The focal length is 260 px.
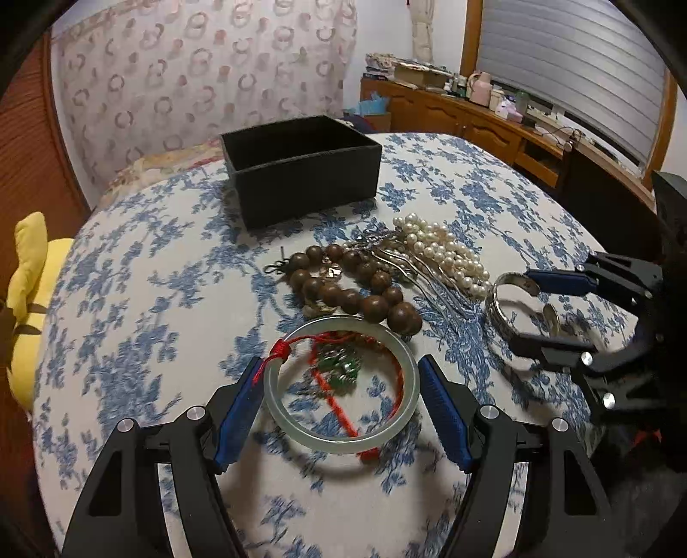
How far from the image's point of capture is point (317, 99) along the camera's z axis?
1729 mm

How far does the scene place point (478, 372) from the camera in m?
0.14

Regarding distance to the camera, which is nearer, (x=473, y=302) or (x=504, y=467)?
(x=504, y=467)

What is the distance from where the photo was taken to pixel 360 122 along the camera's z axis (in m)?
1.29

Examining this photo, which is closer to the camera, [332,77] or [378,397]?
[378,397]

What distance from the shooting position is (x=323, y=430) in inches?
4.67

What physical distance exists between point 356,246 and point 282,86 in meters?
2.11

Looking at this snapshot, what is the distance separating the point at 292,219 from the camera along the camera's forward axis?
21.9 centimetres

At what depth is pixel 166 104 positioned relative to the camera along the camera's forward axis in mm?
1200

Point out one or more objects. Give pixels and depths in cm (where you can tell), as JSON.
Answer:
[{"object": "blue floral cloth", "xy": [129, 301], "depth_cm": 15.9}, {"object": "brown wooden bead bracelet", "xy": [365, 296]}, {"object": "silver hair comb", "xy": [412, 266], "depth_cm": 18.1}, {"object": "pearl necklace", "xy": [447, 253]}, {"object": "patterned curtain", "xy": [193, 77]}, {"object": "green pendant", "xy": [339, 369], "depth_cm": 13.3}]

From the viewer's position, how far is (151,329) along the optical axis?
0.15 m

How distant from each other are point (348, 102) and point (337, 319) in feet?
7.90

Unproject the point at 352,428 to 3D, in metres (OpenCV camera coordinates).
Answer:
(0.004, 0.067, 0.118)

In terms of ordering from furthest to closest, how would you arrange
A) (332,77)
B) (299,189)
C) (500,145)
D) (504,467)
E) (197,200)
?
(332,77)
(500,145)
(197,200)
(299,189)
(504,467)

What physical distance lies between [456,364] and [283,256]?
0.14 metres

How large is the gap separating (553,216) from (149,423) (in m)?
0.47

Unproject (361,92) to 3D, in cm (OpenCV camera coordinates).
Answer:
(16.1, -174.4, 181.6)

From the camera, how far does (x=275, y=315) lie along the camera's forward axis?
0.16 m
